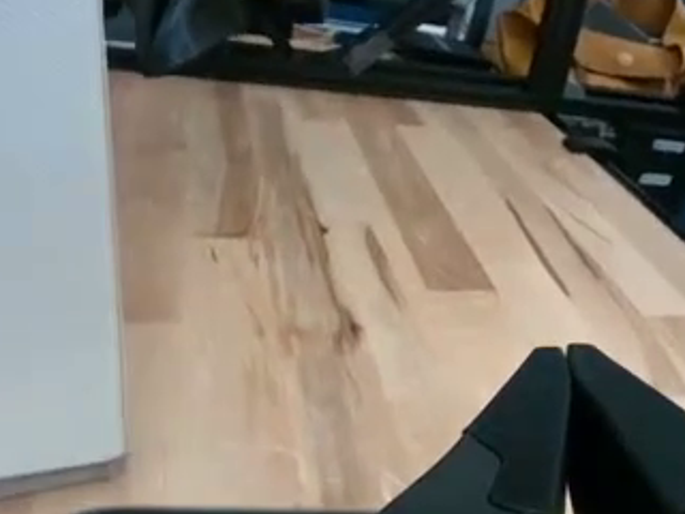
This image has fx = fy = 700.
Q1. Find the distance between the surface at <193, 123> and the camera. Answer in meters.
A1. ~0.559 metres

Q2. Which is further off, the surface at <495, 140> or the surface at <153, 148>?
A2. The surface at <495, 140>

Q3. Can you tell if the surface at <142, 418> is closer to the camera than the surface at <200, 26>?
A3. Yep

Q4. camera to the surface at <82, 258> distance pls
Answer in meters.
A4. ~0.233 metres

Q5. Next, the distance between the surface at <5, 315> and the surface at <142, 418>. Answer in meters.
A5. ~0.076 metres

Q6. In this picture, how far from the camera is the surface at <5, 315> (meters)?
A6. ~0.232 metres

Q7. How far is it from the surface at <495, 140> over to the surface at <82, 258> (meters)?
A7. ~0.464 metres

